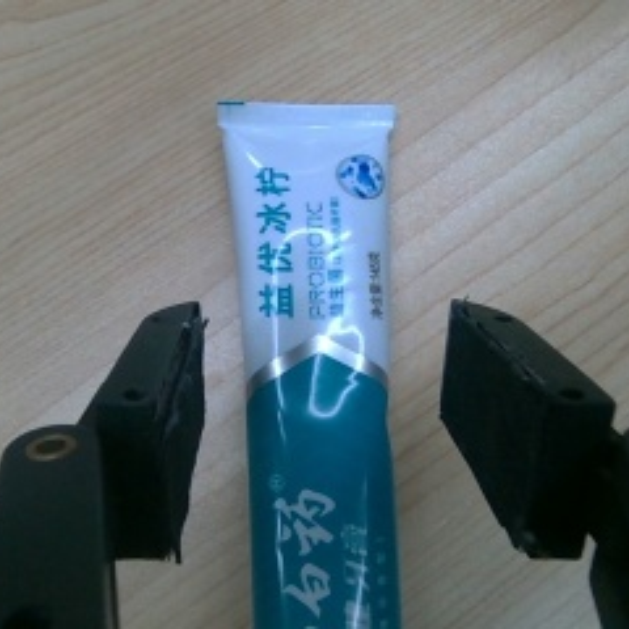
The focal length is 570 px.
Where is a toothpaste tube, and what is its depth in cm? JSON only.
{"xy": [305, 150], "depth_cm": 14.3}
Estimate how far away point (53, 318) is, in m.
0.157
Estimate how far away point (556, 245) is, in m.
0.146
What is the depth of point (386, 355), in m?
0.134
